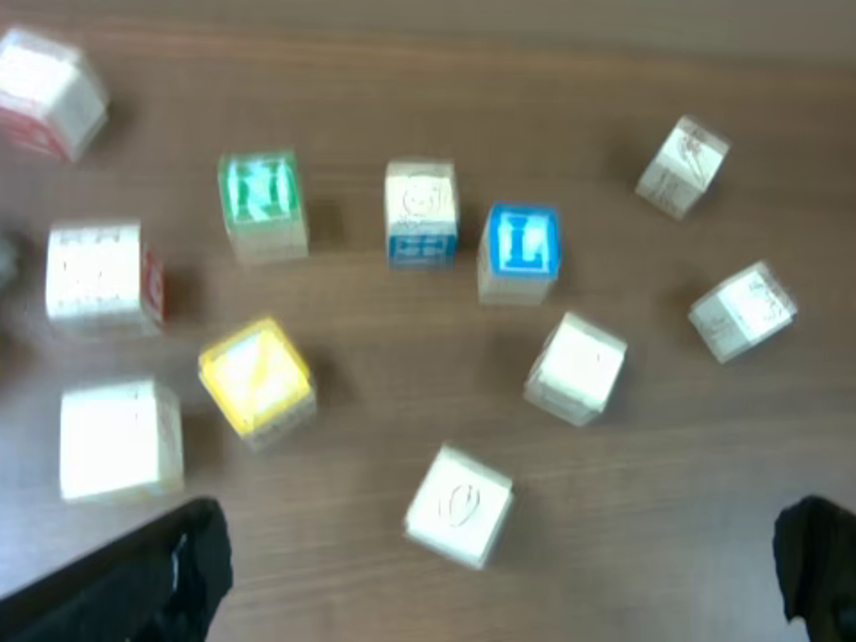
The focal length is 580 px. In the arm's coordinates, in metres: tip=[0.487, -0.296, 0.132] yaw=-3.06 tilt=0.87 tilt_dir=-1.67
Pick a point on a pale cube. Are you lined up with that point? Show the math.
Pale cube: pixel (462, 502)
Going straight down, the gripper lands at: (436, 543)
Offset right in the image ≈ 0.009 m
Offset up in the image ≈ 0.014 m
Image right, in the arm's axes = (cos(yaw), sin(yaw)) = (cos(-3.06), sin(-3.06)) = (-0.997, -0.082)
Image up, in the arm's axes = (-sin(yaw), cos(yaw)) = (0.082, -0.997)
Move = offset right * image right + offset up * image up = 0.009 * (-0.997, -0.082) + 0.014 * (0.082, -0.997) = (-0.008, -0.015) m
New position = tip + move = (0.487, -0.296) + (-0.008, -0.015) = (0.479, -0.311) m
Distance to move = sqrt((-0.008)^2 + (-0.015)^2) = 0.017 m
Lined up (within 0.02 m)? 0.017 < 0.02, so yes
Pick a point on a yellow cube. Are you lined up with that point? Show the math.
Yellow cube: pixel (252, 366)
Going straight down, the gripper lands at: (436, 543)
Offset right in the image ≈ -0.070 m
Offset up in the image ≈ 0.060 m
Image right, in the arm's axes = (cos(yaw), sin(yaw)) = (cos(-3.06), sin(-3.06)) = (-0.997, -0.082)
Image up, in the arm's axes = (-sin(yaw), cos(yaw)) = (0.082, -0.997)
Move = offset right * image right + offset up * image up = -0.070 * (-0.997, -0.082) + 0.060 * (0.082, -0.997) = (0.075, -0.054) m
New position = tip + move = (0.487, -0.296) + (0.075, -0.054) = (0.562, -0.350) m
Distance to move = sqrt(0.075^2 + (-0.054)^2) = 0.092 m
Lined up (within 0.02 m)? 0.092 >= 0.02, so no
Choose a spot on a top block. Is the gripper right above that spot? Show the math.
Top block: pixel (423, 211)
Going straight down, the gripper lands at: (436, 543)
Offset right in the image ≈ -0.013 m
Offset up in the image ≈ 0.136 m
Image right, in the arm's axes = (cos(yaw), sin(yaw)) = (cos(-3.06), sin(-3.06)) = (-0.997, -0.082)
Image up, in the arm's axes = (-sin(yaw), cos(yaw)) = (0.082, -0.997)
Move = offset right * image right + offset up * image up = -0.013 * (-0.997, -0.082) + 0.136 * (0.082, -0.997) = (0.024, -0.135) m
New position = tip + move = (0.487, -0.296) + (0.024, -0.135) = (0.511, -0.431) m
Distance to move = sqrt(0.024^2 + (-0.135)^2) = 0.137 m
Lined up (within 0.02 m)? 0.137 >= 0.02, so no
